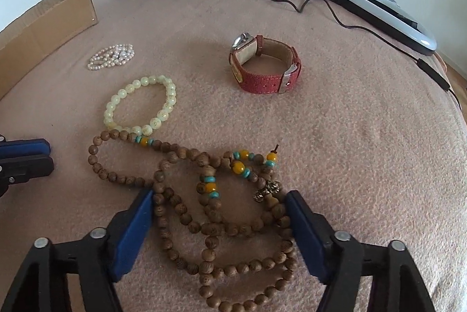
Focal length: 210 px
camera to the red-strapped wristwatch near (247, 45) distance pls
Depth: 6.5 inches.

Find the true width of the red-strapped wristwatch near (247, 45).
Best guess: 2.2 inches.

